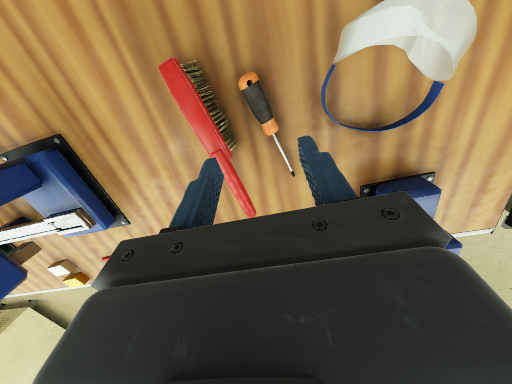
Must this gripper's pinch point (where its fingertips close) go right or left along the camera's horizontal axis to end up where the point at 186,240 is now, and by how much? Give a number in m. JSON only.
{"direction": "left", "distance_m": 0.027}

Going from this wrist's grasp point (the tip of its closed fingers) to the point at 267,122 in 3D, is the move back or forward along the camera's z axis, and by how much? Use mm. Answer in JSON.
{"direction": "forward", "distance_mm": 166}

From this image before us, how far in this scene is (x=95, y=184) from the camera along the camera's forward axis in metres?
0.423

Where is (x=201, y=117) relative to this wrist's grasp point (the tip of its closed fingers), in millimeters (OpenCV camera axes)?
(-85, -87, 133)

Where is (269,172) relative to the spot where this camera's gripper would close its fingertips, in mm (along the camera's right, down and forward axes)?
(27, -14, 241)

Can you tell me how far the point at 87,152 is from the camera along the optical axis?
390 mm

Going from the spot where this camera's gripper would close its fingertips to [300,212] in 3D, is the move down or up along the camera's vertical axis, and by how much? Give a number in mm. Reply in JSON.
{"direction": "down", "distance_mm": 34}

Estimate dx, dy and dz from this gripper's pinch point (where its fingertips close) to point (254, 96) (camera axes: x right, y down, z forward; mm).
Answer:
(-4, -123, 141)

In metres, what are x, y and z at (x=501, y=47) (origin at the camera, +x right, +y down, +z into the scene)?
(0.357, -0.210, 0.269)

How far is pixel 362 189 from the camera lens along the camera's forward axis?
393 millimetres

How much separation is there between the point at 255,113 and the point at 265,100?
0.083ft

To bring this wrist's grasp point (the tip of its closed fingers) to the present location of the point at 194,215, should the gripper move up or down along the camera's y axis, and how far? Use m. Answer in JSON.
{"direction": "down", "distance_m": 0.040}

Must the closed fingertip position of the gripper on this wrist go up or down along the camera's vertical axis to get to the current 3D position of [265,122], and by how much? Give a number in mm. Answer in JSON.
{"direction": "up", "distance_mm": 91}

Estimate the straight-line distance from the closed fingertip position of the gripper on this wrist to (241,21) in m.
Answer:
0.252

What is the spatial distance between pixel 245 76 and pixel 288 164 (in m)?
0.170

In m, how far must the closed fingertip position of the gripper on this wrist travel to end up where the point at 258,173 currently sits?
0.244

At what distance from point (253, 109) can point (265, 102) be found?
0.022 metres

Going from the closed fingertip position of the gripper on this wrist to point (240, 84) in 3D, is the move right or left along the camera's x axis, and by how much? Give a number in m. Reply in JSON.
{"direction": "left", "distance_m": 0.026}

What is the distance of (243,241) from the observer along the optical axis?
0.062m

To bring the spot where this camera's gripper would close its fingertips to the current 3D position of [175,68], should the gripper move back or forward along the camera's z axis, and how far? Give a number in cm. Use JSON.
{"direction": "forward", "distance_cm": 10.3}
